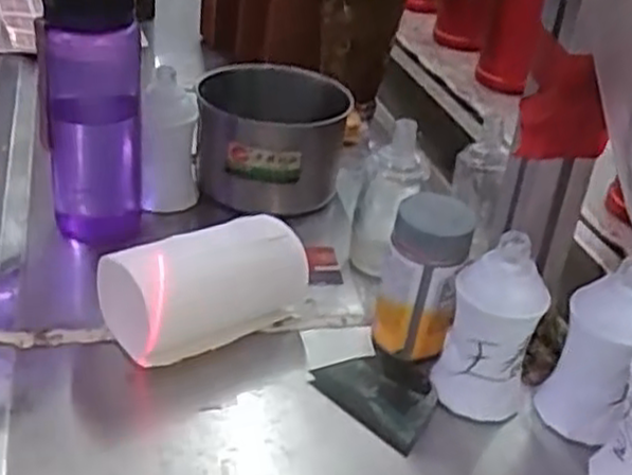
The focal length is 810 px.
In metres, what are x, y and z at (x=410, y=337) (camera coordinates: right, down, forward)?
(0.064, 0.068, 0.552)

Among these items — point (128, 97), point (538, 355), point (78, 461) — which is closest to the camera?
point (78, 461)

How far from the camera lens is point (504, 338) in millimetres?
498

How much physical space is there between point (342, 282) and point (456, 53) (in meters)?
0.52

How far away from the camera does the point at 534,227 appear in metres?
0.56

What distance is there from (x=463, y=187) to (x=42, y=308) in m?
0.37

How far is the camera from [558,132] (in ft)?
1.70

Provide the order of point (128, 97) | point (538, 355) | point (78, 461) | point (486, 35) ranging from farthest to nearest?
1. point (486, 35)
2. point (128, 97)
3. point (538, 355)
4. point (78, 461)

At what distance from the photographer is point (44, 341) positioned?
0.53 m

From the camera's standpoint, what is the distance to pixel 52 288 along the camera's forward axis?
26.82 inches

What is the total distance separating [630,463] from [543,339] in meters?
0.13

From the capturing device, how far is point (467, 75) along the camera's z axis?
104.1 centimetres

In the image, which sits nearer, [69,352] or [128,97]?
[69,352]

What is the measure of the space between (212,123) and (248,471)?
331 millimetres

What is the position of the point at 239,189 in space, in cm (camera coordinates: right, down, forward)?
(-6.6, -4.2, 69.9)

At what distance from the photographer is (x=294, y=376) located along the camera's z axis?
1.772 ft

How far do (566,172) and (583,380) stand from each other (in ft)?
0.43

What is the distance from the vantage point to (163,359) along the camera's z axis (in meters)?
0.53

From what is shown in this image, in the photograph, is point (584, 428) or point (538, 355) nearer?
point (584, 428)

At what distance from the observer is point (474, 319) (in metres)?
0.50

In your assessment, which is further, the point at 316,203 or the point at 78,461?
the point at 316,203

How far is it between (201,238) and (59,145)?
141 millimetres

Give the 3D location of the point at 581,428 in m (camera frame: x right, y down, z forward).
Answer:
(0.165, 0.119, 0.514)
